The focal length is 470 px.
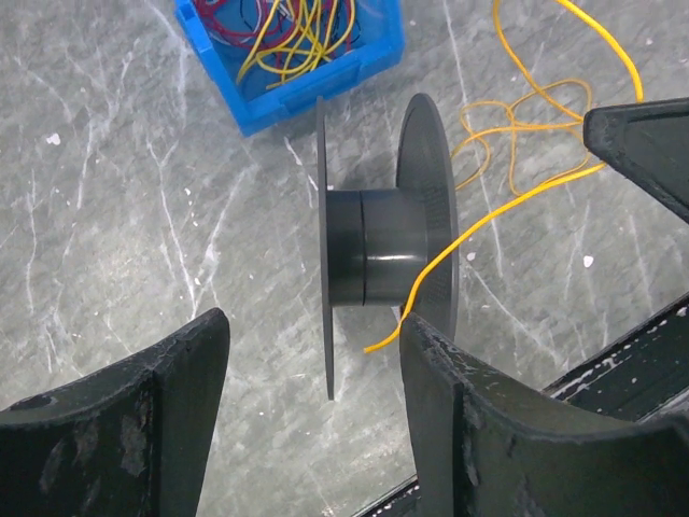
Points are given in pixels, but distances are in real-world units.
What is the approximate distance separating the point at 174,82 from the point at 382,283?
0.291 m

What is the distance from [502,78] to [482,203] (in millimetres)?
120

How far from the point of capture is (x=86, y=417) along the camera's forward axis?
6.2 centimetres

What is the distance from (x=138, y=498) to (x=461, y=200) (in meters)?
0.388

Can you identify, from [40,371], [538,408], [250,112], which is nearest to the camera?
[538,408]

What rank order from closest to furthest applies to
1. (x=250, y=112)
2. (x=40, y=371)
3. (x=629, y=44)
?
(x=250, y=112) < (x=40, y=371) < (x=629, y=44)

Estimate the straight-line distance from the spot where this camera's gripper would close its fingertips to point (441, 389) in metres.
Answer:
0.065

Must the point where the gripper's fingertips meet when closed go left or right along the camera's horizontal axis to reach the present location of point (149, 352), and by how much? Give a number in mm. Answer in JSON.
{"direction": "left", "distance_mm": 33}

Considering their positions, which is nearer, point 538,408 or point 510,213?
point 538,408

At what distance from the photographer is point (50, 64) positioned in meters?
0.428

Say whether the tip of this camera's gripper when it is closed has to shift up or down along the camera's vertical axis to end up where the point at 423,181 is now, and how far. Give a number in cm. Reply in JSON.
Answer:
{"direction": "up", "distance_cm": 6.6}

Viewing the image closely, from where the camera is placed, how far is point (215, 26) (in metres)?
0.416

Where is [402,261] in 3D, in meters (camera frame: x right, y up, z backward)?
(0.036, -0.002, -0.290)

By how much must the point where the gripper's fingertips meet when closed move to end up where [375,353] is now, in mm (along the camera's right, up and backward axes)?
(37, -66, -266)

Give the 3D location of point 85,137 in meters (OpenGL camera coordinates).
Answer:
(-0.241, 0.113, -0.424)

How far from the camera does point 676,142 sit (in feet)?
0.474

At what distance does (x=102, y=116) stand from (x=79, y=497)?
0.442 m

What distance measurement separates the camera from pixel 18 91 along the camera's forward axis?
0.426 m

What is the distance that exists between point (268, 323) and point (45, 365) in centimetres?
20.4

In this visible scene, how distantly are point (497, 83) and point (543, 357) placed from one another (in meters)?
0.255

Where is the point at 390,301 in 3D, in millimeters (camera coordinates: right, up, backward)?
(30, -28, -304)

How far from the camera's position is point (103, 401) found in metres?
0.072

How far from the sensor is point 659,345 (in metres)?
0.420

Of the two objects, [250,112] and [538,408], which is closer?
[538,408]

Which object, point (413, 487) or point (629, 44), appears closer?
point (413, 487)

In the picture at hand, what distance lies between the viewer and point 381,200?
29.7 cm

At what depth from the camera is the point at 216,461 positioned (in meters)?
0.405
